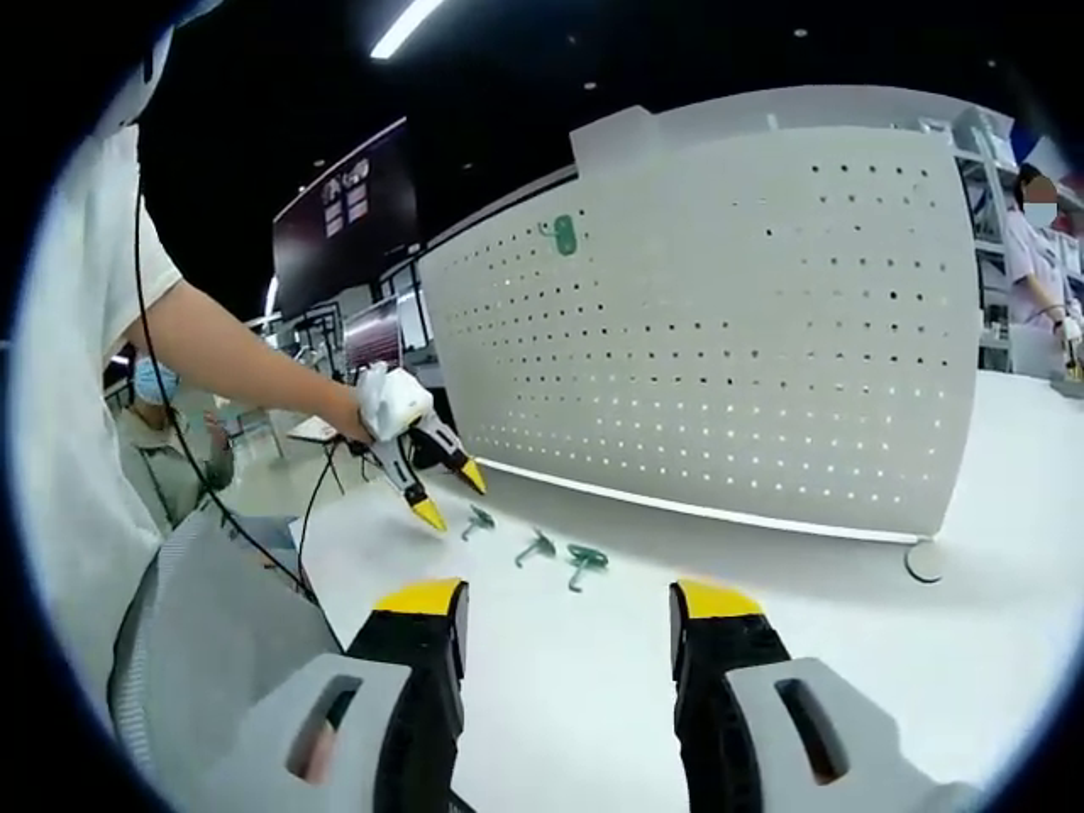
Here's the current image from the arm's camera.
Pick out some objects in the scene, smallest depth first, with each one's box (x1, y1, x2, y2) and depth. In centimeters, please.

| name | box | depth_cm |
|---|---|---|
| white pegboard | [420, 127, 979, 534] | 24.9 |
| green plastic hook | [567, 545, 608, 593] | 33.2 |
| green plastic hook | [539, 213, 578, 256] | 34.8 |
| black display screen | [273, 122, 418, 320] | 64.3 |

